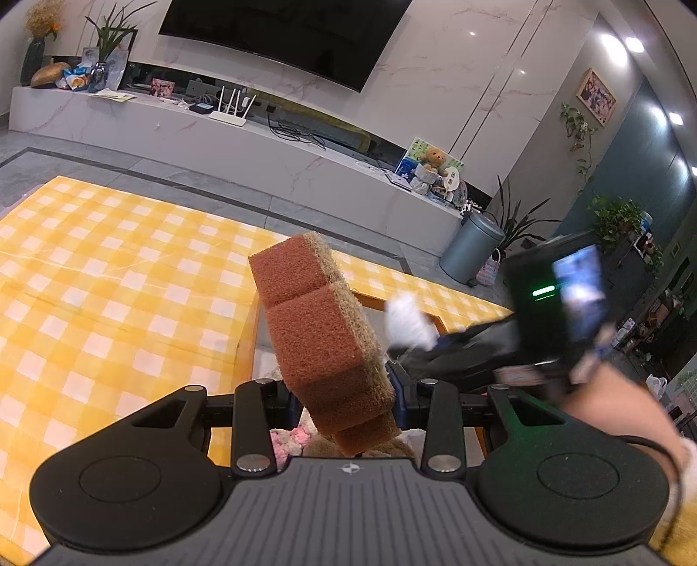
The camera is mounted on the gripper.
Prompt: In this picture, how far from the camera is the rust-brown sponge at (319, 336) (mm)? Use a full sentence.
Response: In this image, the depth of the rust-brown sponge at (319, 336) is roughly 99 mm.

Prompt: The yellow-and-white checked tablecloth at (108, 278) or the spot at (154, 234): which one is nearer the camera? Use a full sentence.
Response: Of the two, the yellow-and-white checked tablecloth at (108, 278) and the spot at (154, 234), the one nearest the camera is the yellow-and-white checked tablecloth at (108, 278).

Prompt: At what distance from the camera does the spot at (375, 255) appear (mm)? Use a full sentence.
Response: In camera coordinates, the spot at (375, 255) has a depth of 1643 mm.

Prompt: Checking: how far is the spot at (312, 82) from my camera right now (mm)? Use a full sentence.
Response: In camera coordinates, the spot at (312, 82) has a depth of 1515 mm.

